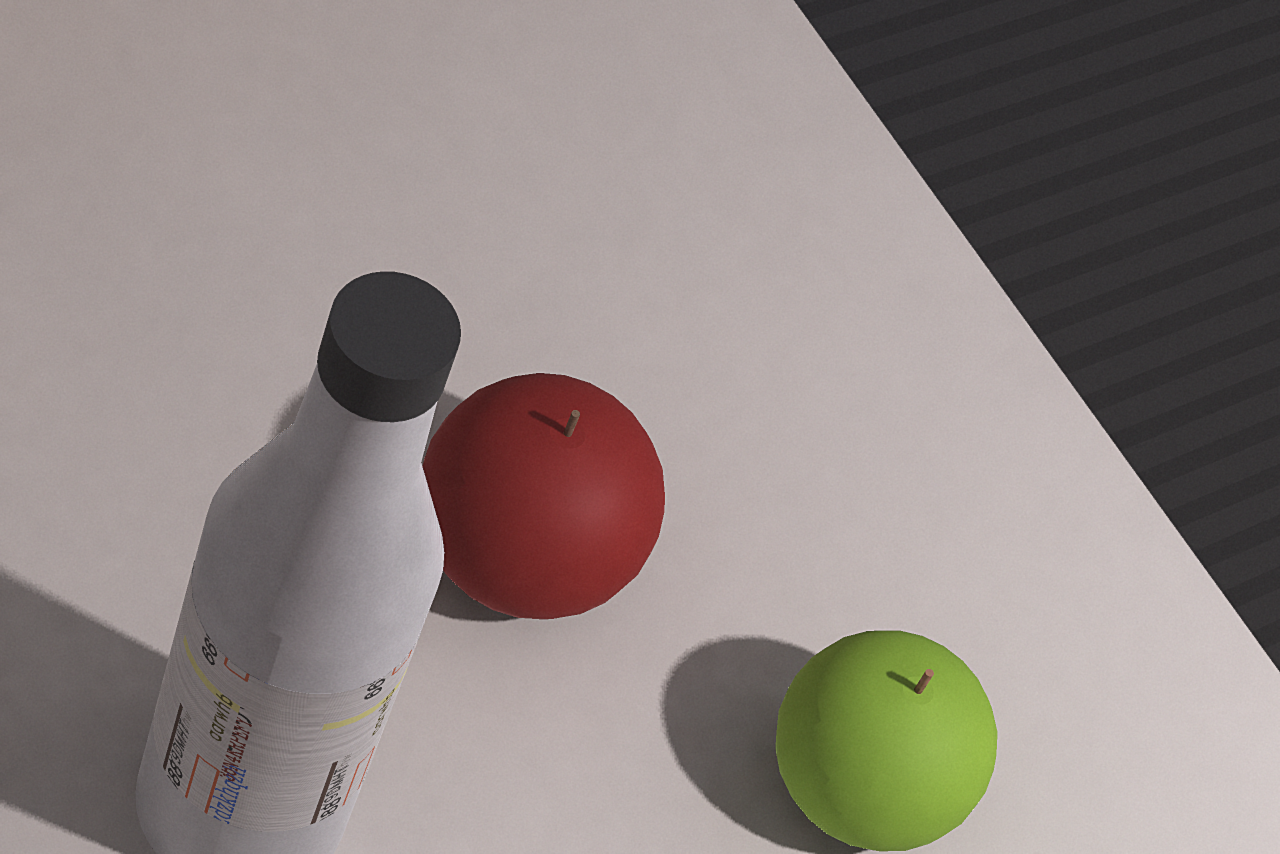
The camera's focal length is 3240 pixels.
Guess how far the bottle near 306,594 is from the lens. Roughly is fine. 78 centimeters
Is it the surface at 559,7 or the surface at 256,686 that's closer to the camera? The surface at 256,686
Depth of the surface at 369,279 from the viewer? Roughly is fine. 73 centimeters
Looking at this photo, what's the depth of the surface at 1050,28? Roughly is fine. 233 centimeters
I'd like the distance from the camera to the surface at 581,507. Roughly is fine. 92 centimeters
Depth reading at the surface at 872,805? Roughly is fine. 92 centimeters
